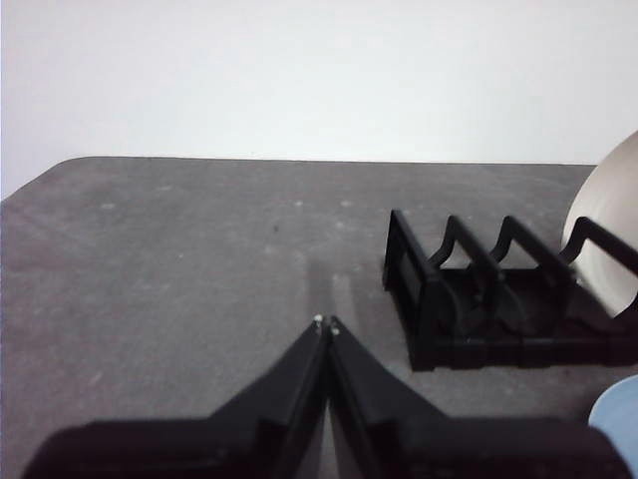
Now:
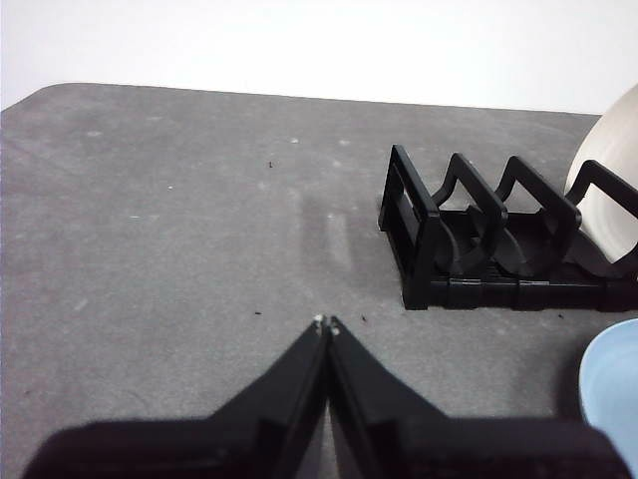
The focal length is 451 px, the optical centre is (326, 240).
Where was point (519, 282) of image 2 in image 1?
[523, 340]
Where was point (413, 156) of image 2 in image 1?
[413, 214]
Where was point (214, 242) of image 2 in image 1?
[224, 310]
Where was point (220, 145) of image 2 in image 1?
[228, 211]
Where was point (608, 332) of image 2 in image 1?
[615, 389]
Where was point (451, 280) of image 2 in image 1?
[455, 340]
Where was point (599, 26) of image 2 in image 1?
[584, 83]
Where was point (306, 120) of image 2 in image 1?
[309, 183]
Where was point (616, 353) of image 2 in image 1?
[623, 410]
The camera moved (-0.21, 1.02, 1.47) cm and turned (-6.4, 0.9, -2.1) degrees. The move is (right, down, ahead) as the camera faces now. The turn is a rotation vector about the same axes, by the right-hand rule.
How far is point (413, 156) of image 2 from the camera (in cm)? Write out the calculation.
Match in image 1: (413, 214)
Lens distortion: small
With the camera's turn undone = (413, 214) rotated by (6.4, -0.9, 2.1) degrees = (409, 166)
Parallax in y = 166 - 156 = 10 px
Pixels from centre = 166 - 240 = -74 px
Depth = (focal length × move down - pixels from centre × move ahead) / parallax = (451 × 1.02 - (-74) × 1.47) / 10 = (460.02 - (-108.78)) / 10 = 568.8 / 10 = 56.9 cm
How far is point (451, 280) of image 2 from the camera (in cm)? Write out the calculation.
Match in image 1: (455, 340)
Lens distortion: small
With the camera's turn undone = (455, 340) rotated by (6.4, -0.9, 2.1) degrees = (442, 292)
Parallax in y = 292 - 280 = 12 px
Pixels from centre = 292 - 240 = 52 px
Depth = (focal length × move down - pixels from centre × move ahead) / parallax = (451 × 1.02 - 52 × 1.47) / 12 = (460.02 - 76.44) / 12 = 383.58 / 12 = 32.0 cm
